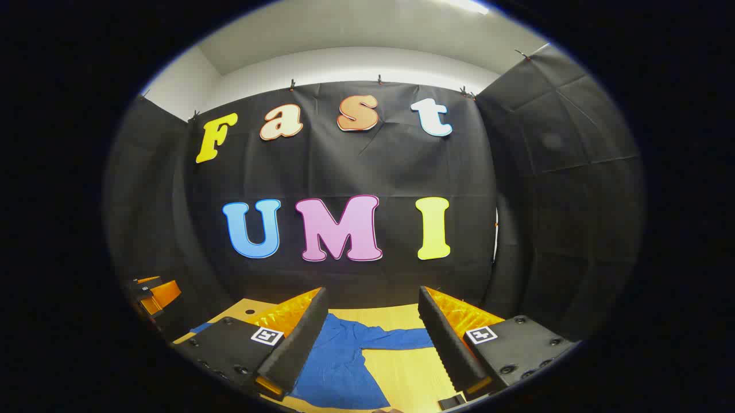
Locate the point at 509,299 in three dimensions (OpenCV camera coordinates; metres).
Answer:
(0.751, 0.537, 0.650)

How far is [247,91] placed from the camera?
0.753 m

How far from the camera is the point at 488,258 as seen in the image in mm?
783

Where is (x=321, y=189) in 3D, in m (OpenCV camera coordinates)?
(-0.209, -0.108, 0.795)

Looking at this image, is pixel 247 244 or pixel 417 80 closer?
pixel 247 244

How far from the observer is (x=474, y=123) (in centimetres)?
81.8

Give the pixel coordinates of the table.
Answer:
[407, 373]

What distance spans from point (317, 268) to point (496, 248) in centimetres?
90.8

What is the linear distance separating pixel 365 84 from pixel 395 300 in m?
1.380

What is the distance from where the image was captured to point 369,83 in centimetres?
86.1

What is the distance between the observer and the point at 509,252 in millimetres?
705

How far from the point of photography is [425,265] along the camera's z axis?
30.78 inches

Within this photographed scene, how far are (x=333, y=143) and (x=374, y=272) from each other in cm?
70.2

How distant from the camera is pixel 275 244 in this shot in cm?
78.4

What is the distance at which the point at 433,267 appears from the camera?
2.566ft

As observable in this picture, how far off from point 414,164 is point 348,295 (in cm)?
76.7
